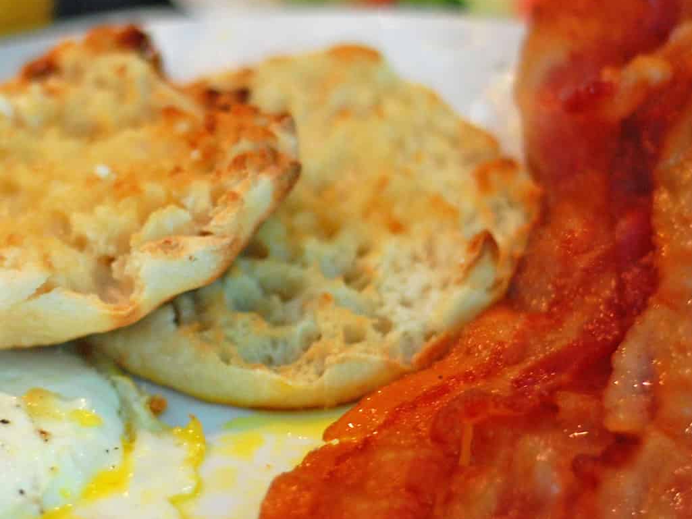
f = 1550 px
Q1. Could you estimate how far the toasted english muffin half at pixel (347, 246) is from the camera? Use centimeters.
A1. 31.2 centimetres.

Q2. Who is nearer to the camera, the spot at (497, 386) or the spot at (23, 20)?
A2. The spot at (497, 386).

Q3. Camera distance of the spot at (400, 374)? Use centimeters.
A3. 29.3 centimetres.

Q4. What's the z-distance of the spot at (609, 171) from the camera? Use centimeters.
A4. 31.5 centimetres.

